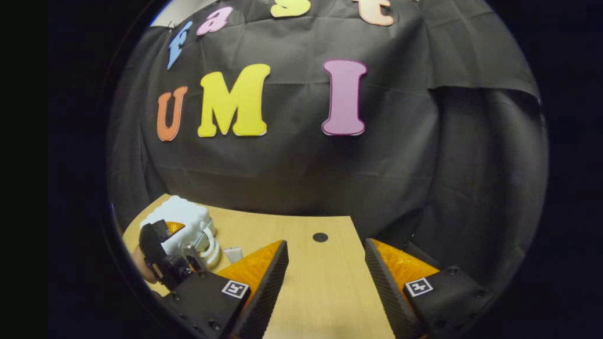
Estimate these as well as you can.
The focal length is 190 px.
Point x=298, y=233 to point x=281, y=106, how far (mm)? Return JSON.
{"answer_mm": 527}
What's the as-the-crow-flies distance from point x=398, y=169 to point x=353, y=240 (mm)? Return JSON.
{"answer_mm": 386}
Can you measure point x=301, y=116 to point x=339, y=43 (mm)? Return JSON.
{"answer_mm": 389}
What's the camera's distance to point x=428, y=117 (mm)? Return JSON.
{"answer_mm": 634}
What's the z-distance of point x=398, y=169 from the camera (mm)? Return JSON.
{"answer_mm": 699}
